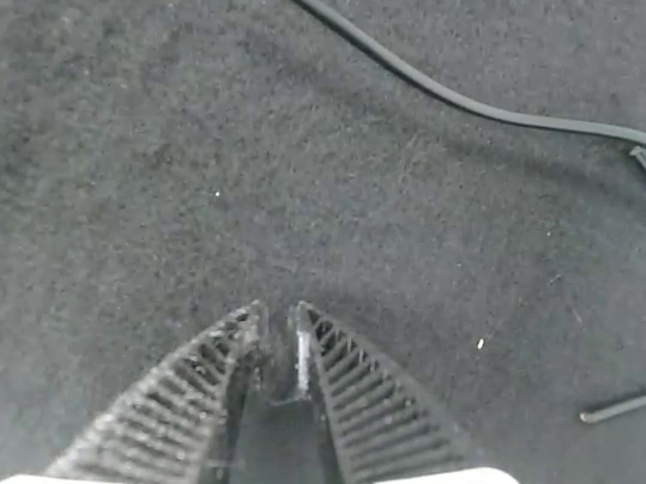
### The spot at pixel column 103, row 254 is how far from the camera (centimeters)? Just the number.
13.1

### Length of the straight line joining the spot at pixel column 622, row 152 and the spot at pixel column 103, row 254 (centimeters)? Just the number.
15.0

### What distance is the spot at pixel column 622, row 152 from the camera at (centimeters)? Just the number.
16.7

